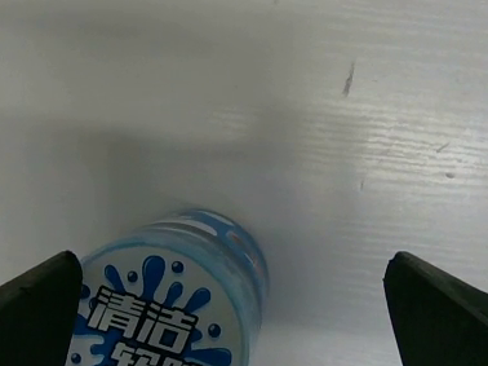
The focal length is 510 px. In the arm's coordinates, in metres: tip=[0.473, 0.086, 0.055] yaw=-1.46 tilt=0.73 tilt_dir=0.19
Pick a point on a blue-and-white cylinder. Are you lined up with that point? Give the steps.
Blue-and-white cylinder: at (158, 355)
Spot straight below the gripper: (233, 259)
Offset right in the picture ≈ -0.022 m
Offset up in the picture ≈ -0.028 m
Picture right, in the arm's axes = (cos(yaw), sin(yaw)) = (cos(-1.46), sin(-1.46)) = (0.111, -0.994)
Picture up, in the arm's axes = (-sin(yaw), cos(yaw)) = (0.994, 0.111)
Move = offset right × picture right + offset up × picture up = -0.022 × (0.111, -0.994) + (-0.028) × (0.994, 0.111) = (-0.030, 0.019) m
New position = tip + move = (0.473, 0.086) + (-0.030, 0.019) = (0.443, 0.105) m
Length of the move = √((-0.030)² + 0.019²) = 0.036 m
Lined up (within 0.02 m)? 0.036 ≥ 0.02, so no
